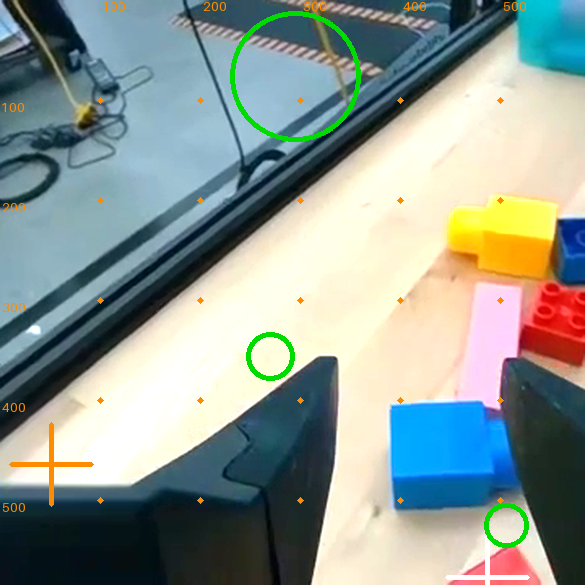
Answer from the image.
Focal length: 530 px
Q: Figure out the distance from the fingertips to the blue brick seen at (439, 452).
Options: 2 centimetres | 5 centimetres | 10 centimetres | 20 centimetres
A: 10 centimetres
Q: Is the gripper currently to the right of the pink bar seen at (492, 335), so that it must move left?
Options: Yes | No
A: No
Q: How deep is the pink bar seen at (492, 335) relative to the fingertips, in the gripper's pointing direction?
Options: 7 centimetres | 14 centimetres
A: 14 centimetres
